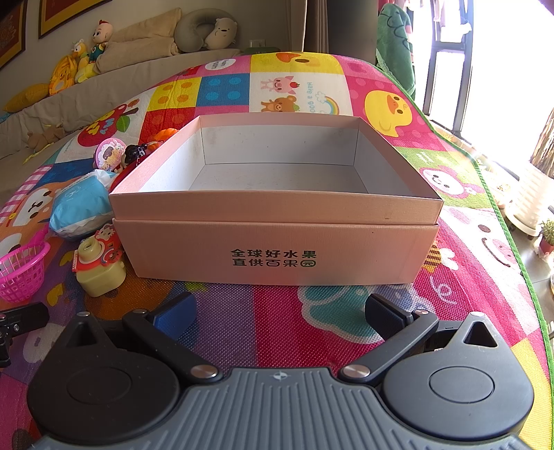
Q1. how far away is the point at (249, 101) from the camera in this shot
Answer in a sentence.
A1. It's roughly 435 mm from the lens.

Q2. Farther one, the point at (241, 309) or the point at (429, 39)? Answer in a sentence.
A2. The point at (429, 39) is deeper.

Q3. How much distance separates the camera from the point at (137, 311)? Answer in a sentence.
A3. The depth is 86 mm.

Q4. Next: the point at (191, 309) or the point at (286, 92), which is closer to the camera? Answer in a sentence.
A4. Pretty sure it's the point at (191, 309).

Q5. Estimate the distance that separates the point at (241, 309) and the point at (137, 311). Tell me briefly.
A5. Around 76 mm, point to point.

Q6. How far off is the point at (198, 321) from whoever took this picture? Tell me briefly.
A6. Looks like 145 mm.

Q7. distance from the point at (429, 39) to the point at (198, 321)? Tell me briefly.
A7. Roughly 3529 mm.

Q8. I want to know how far the point at (249, 101) is from the point at (286, 92). Answer in a sentence.
A8. The distance is about 75 mm.

